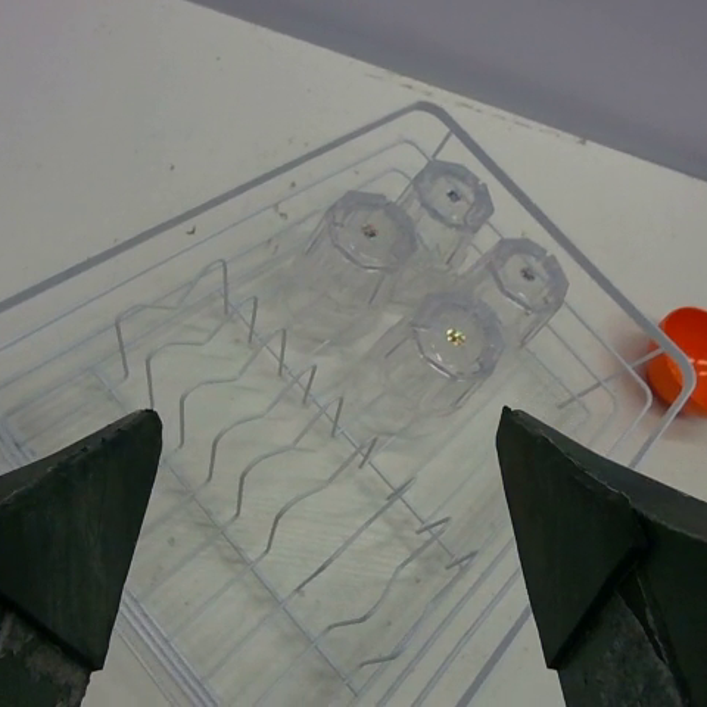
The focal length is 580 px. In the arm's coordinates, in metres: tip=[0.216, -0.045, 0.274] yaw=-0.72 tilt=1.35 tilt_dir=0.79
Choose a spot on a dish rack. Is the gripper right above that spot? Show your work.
Dish rack: pixel (321, 566)
Going straight down, the gripper lands at: (214, 583)
Error right in the picture ~ 0.070 m
Error up in the picture ~ 0.014 m
Picture right, in the arm's axes = (cos(yaw), sin(yaw)) = (cos(-0.72), sin(-0.72)) = (0.752, -0.659)
Picture up, in the arm's axes = (-sin(yaw), cos(yaw)) = (0.659, 0.752)
Move = error right * picture right + error up * picture up = 0.070 * (0.752, -0.659) + 0.014 * (0.659, 0.752) = (0.062, -0.036) m
Target = tip + move = (0.216, -0.045) + (0.062, -0.036) = (0.278, -0.081) m
Length of the move = sqrt(0.062**2 + (-0.036)**2) = 0.072 m
Lined up (within 0.02 m)? 0.072 >= 0.02, so no
